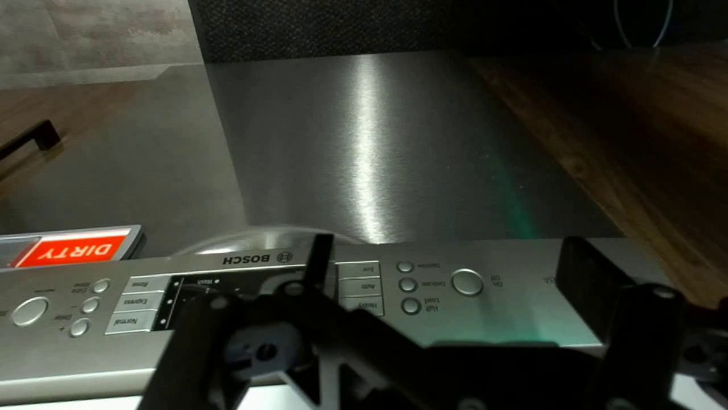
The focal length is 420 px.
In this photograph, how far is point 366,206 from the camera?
39.0cm

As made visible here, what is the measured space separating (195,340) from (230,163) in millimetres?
412

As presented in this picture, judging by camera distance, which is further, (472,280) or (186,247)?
(186,247)

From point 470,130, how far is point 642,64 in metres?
0.501

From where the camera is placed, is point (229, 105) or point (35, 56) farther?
point (35, 56)

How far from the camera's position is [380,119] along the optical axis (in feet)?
1.851

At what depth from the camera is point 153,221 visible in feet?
1.270

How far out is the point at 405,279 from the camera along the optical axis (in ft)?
0.948

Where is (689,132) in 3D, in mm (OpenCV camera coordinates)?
(405, -93, 525)

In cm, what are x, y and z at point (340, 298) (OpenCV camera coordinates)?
(-1.8, 6.1, 27.9)

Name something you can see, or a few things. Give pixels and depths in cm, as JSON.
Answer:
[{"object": "round power button", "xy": [467, 281], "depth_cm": 28.8}, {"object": "metal dishwasher", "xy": [307, 142], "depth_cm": 51.6}]

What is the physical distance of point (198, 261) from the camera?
0.309 metres

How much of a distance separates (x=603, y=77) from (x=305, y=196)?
60.7 centimetres

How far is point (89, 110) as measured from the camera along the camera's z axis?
716 millimetres

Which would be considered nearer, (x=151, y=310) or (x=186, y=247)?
(x=151, y=310)

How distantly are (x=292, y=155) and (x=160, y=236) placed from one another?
17.4cm

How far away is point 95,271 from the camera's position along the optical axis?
1.014ft

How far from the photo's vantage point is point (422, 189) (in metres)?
0.410
